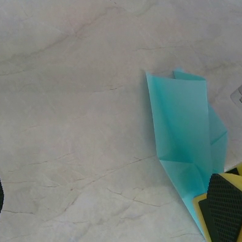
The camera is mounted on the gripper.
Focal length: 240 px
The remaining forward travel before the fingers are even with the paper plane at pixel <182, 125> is 0.161 metres.
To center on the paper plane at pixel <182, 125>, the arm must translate right.
